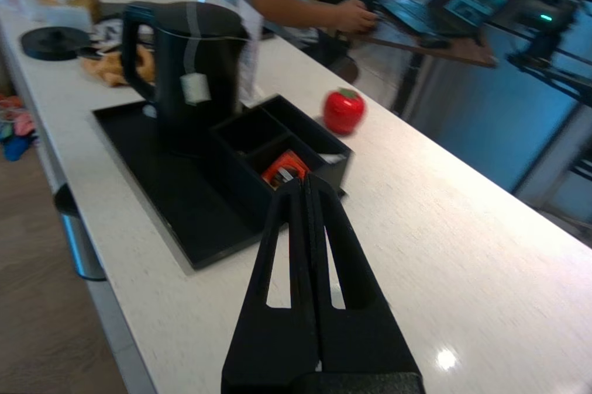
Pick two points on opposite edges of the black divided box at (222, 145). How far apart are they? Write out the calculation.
Physical span ≈ 23.5 cm
Opposite edges: (146, 195), (289, 103)
Apparent span = √((289 − 146)² + (195 − 103)²) = 170 px
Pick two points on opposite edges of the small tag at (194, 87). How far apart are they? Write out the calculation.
Physical span ≈ 3.7 cm
Opposite edges: (192, 73), (198, 102)
Apparent span = √((198 − 192)² + (102 − 73)²) = 30 px
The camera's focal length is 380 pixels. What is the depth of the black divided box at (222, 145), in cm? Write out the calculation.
Depth = focal length × physical span / apparent span = 380 × 23.5 / 170 = 52.5 cm
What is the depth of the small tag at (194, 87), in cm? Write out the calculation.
Depth = focal length × physical span / apparent span = 380 × 3.7 / 30 = 46.9 cm
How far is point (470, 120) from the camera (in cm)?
168.7
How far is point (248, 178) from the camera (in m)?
0.469
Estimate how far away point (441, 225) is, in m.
0.508
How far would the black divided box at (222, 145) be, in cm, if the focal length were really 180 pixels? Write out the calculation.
Depth = focal length × physical span / apparent span = 180 × 23.5 / 170 = 24.9 cm
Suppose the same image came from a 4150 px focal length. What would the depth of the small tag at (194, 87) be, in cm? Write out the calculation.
Depth = focal length × physical span / apparent span = 4150 × 3.7 / 30 = 511.8 cm
